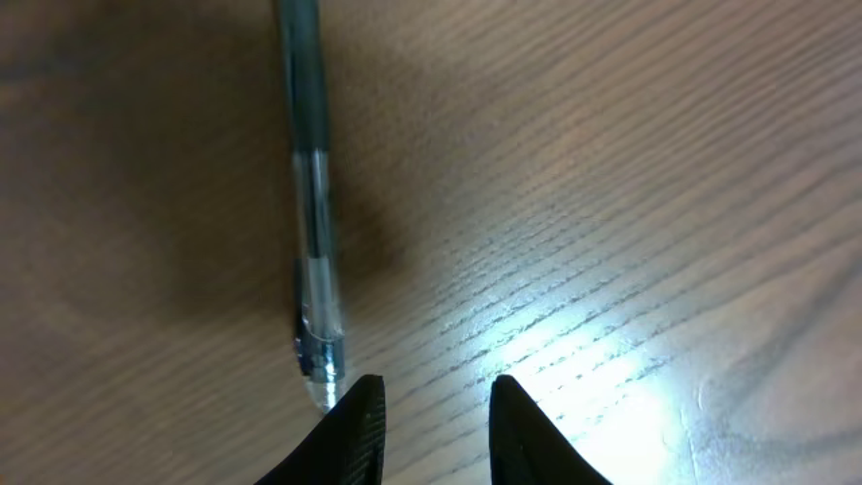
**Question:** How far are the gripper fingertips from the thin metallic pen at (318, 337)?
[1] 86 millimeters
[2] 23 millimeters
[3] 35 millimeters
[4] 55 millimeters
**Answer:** 4

